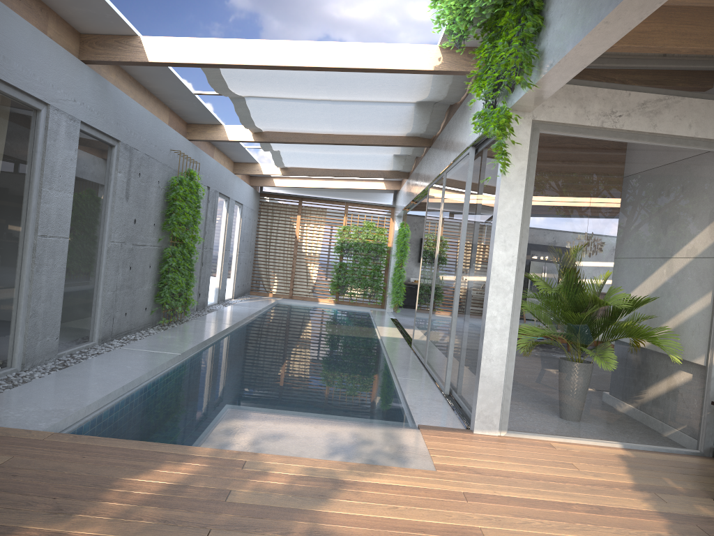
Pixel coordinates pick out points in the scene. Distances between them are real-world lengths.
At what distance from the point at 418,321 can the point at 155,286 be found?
4106 mm

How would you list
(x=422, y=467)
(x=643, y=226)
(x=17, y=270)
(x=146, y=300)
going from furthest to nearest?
(x=146, y=300)
(x=17, y=270)
(x=643, y=226)
(x=422, y=467)

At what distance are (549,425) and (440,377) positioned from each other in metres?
2.08

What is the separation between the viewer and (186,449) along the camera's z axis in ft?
13.1

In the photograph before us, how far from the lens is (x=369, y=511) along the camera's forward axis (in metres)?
3.32

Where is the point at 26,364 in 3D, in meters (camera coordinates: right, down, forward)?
(-3.09, 0.90, 5.79)

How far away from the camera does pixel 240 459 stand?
3.93m

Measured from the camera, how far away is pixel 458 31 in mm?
5270

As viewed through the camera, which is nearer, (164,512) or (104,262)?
(164,512)

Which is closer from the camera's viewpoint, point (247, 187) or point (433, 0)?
point (433, 0)

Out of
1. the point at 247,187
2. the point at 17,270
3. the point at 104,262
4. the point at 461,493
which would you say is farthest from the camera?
the point at 247,187

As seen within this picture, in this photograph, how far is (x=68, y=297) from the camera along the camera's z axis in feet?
21.9

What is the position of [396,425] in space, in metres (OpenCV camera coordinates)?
(0.35, 1.40, 5.51)

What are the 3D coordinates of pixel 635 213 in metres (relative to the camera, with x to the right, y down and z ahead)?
(2.35, -0.46, 5.22)

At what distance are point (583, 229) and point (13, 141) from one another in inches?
194

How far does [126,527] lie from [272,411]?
8.92ft

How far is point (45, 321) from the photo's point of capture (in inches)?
239

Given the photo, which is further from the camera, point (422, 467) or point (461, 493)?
point (422, 467)

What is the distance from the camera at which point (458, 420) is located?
5682mm

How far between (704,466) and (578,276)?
1774 millimetres

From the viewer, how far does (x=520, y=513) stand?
11.6 feet

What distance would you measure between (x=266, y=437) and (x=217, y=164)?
9.15 meters

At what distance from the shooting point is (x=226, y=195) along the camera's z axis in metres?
13.9
